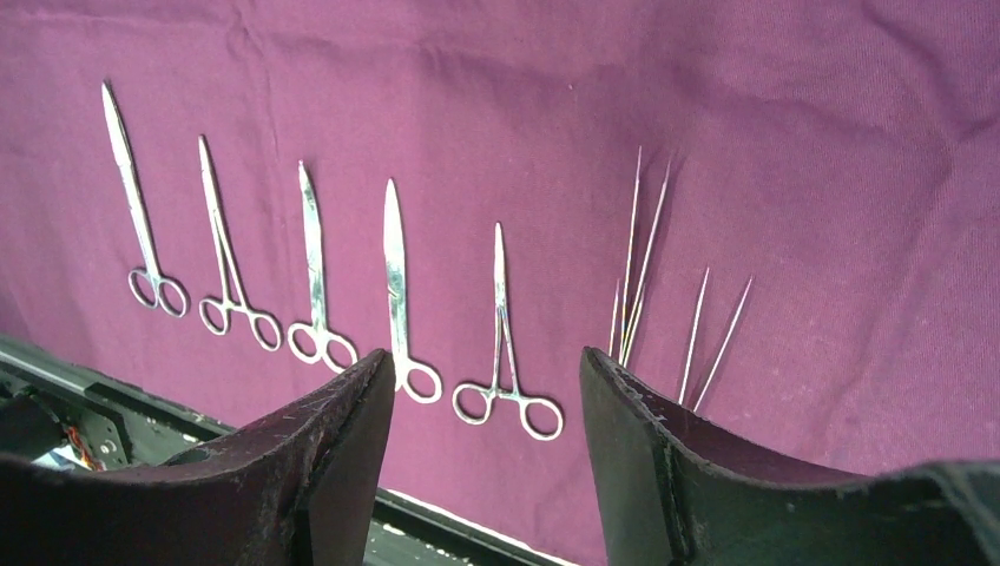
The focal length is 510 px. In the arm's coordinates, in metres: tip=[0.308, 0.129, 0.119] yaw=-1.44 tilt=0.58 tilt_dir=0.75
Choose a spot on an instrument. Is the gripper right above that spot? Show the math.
Instrument: at (491, 392)
Spot straight below the gripper: (569, 250)
Offset right in the image ~ -0.040 m
Offset up in the image ~ -0.091 m
Image right, in the arm's axes = (cos(yaw), sin(yaw)) = (cos(-1.44), sin(-1.44)) = (0.130, -0.991)
Image up, in the arm's axes = (-sin(yaw), cos(yaw)) = (0.991, 0.130)
Move = offset right * image right + offset up * image up = -0.040 * (0.130, -0.991) + (-0.091) * (0.991, 0.130) = (-0.095, 0.028) m
Goal = tip + move = (0.308, 0.129) + (-0.095, 0.028) = (0.213, 0.157) m
Length of the move = sqrt((-0.095)**2 + 0.028**2) = 0.099 m
Lined up (within 0.02 m)? 0.099 >= 0.02, so no
